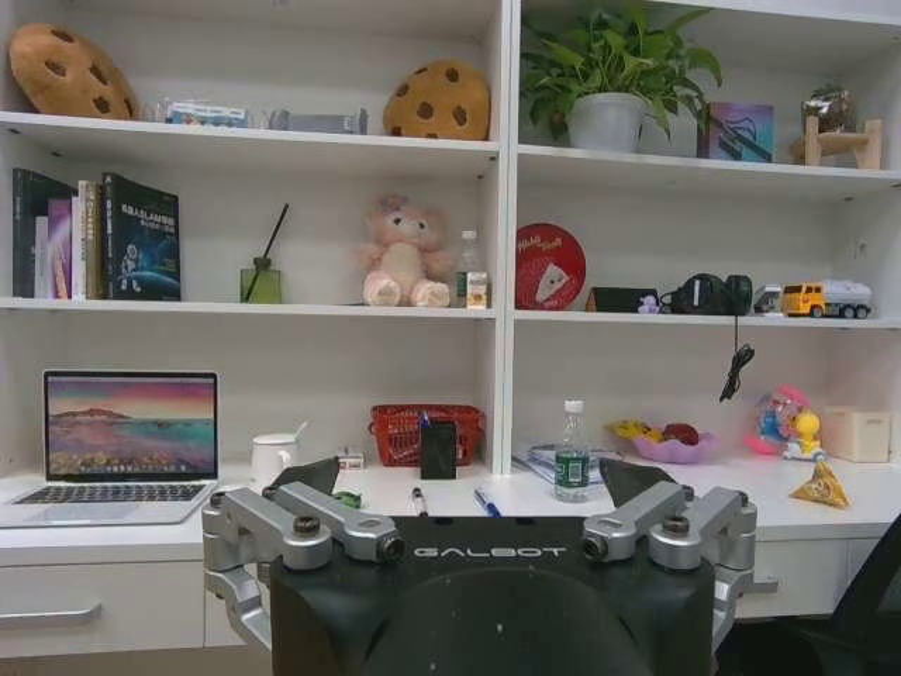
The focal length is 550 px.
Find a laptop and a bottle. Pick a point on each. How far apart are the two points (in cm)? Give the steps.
Laptop: pixel (130, 437), depth ≈ 99.0 cm
Bottle: pixel (570, 458), depth ≈ 95.5 cm
Difference in the image plane ≈ 78.6 cm
Depth difference = 99.0 - 95.5 = 3.5 cm
Straight-line distance = √(difference in the image plane² + depth difference²) = √(78.6² + 3.5²) = 78.7 cm
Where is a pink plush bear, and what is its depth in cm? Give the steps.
Pixel: (404, 259)
Edges: (361, 249), (447, 251)
Size in pixels = √((447 - 361)² + (251 - 249)²) = 86 px
True size ≈ 19.5 cm
Distance from the camera = focal length × true size / size in pixels = 550 × 19.5 / 86 = 124.7 cm
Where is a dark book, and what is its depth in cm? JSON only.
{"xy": [142, 214], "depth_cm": 116.3}
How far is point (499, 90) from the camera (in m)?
1.15
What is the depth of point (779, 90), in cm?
145.2
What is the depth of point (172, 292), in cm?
123.9
